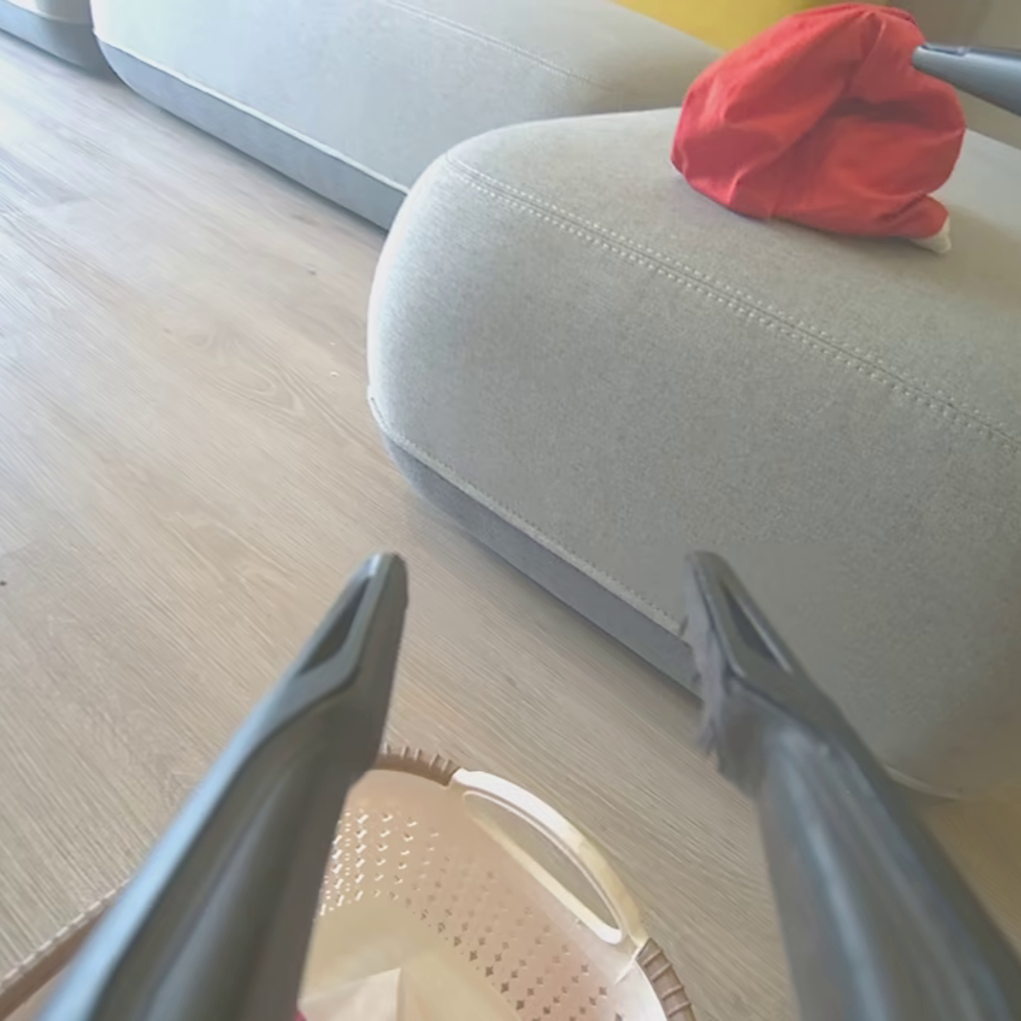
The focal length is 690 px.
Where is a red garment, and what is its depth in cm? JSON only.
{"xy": [817, 132], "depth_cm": 40.8}
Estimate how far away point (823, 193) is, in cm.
41.2
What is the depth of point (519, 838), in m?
0.333
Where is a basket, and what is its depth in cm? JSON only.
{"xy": [477, 898], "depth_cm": 36.8}
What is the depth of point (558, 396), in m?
0.465
